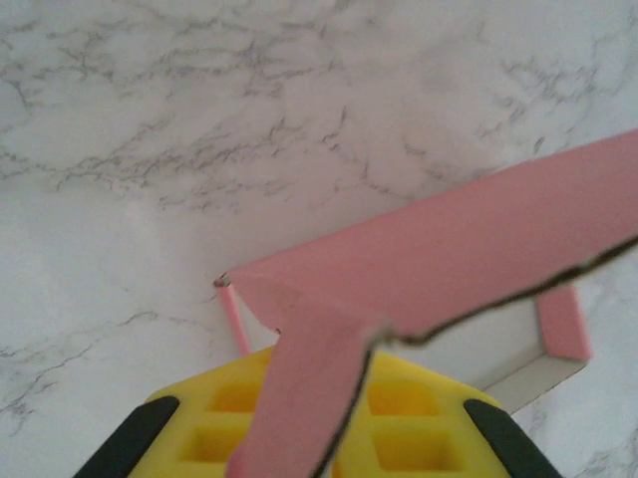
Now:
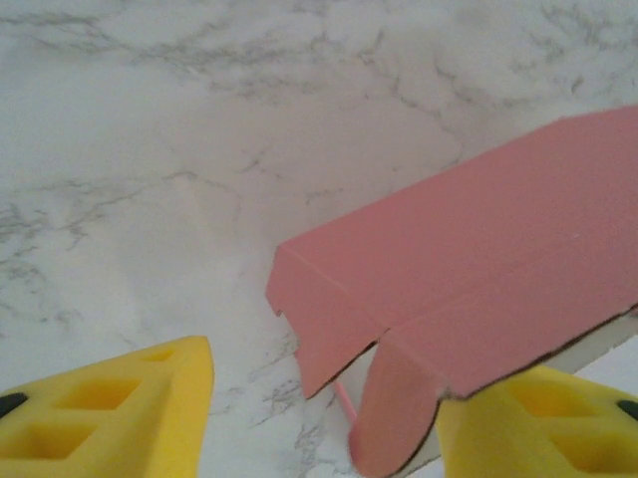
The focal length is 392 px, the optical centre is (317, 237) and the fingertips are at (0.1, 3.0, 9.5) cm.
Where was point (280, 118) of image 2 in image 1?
[245, 229]
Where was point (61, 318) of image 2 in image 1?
out of view
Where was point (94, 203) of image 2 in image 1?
[38, 371]
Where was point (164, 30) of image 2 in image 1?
[92, 139]
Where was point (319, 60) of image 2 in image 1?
[280, 152]
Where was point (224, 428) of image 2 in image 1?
out of view
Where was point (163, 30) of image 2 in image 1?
[90, 139]
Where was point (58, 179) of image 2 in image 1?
out of view
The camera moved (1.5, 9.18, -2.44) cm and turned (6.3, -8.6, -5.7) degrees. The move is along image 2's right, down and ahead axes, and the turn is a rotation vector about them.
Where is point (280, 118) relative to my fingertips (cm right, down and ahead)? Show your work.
Same point in image 1: (245, 229)
Lens distortion: small
Without the rotation = (245, 229) rotated by (-6.3, 8.6, 5.7) degrees = (303, 268)
Disparity in y = 268 - 118 = 150 px
Pixels from centre = 268 - 237 = 31 px
Depth = (focal length * move down - pixels from centre * move ahead) / disparity = (392 * 9.18 - 31 * (-2.44)) / 150 = (3598.56 - (-75.64)) / 150 = 3674.2 / 150 = 24.5 cm
Right of the camera = (x - centre x) * depth / focal length = (280 - 317) * 24.5 / 392 = -2.3 cm
Down from the camera = (y - centre y) * depth / focal length = (118 - 237) * 24.5 / 392 = -7.4 cm
From the fingertips = (right, down, depth) - fingertips = (-2.3, -7.4, 24.5) - (0.1, 3.0, 9.5) = (-2.4, -10.4, 15.0) cm
If I closed now, would that point be between the fingertips? no
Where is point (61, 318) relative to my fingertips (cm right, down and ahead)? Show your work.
Same point in image 1: out of view, so can't triangulate
Depth by eye: about 20.9 cm
Right of the camera: about -13.9 cm
Down from the camera: about 4.4 cm
From the fingertips = (right, down, depth) - fingertips = (-13.9, 4.4, 20.9) - (0.1, 3.0, 9.5) = (-14.0, 1.4, 11.4) cm
If I closed now, would that point be between the fingertips? no
